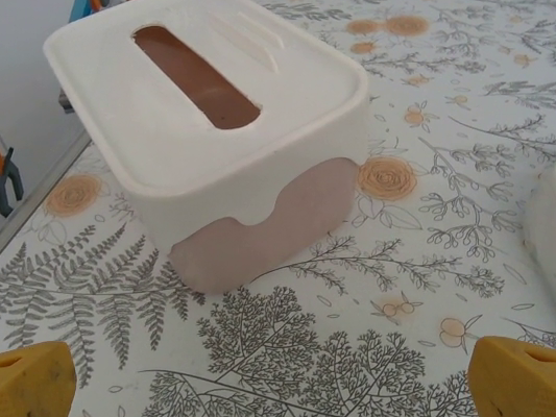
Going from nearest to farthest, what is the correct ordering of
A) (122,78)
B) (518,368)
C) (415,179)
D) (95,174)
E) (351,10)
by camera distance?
1. (518,368)
2. (122,78)
3. (415,179)
4. (95,174)
5. (351,10)

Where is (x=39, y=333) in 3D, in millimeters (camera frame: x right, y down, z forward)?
(-132, 69, 220)

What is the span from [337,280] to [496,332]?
79 mm

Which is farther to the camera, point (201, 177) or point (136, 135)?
point (136, 135)

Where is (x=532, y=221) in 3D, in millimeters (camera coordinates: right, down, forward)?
(134, 7, 219)

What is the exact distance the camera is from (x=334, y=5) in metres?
0.434

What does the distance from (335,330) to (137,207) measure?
0.114m

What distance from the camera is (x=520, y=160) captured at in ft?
0.888

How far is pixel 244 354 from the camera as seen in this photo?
20.4 centimetres

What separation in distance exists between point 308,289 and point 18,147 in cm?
29.1

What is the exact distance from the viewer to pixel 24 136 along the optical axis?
353 mm

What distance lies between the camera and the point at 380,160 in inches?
11.11

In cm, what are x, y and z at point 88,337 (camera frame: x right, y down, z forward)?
(-10.2, 6.9, 21.6)

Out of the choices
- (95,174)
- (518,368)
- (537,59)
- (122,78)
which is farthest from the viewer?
(537,59)

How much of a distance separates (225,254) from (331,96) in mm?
89

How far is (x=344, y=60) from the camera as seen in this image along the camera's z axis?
20.1cm

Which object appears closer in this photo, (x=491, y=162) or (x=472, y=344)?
(x=472, y=344)

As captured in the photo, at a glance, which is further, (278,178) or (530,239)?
(530,239)

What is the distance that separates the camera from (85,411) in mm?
192

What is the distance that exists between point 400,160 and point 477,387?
204 mm

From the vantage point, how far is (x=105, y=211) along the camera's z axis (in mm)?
275

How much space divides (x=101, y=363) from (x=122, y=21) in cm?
21.0

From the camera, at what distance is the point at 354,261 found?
0.233 m
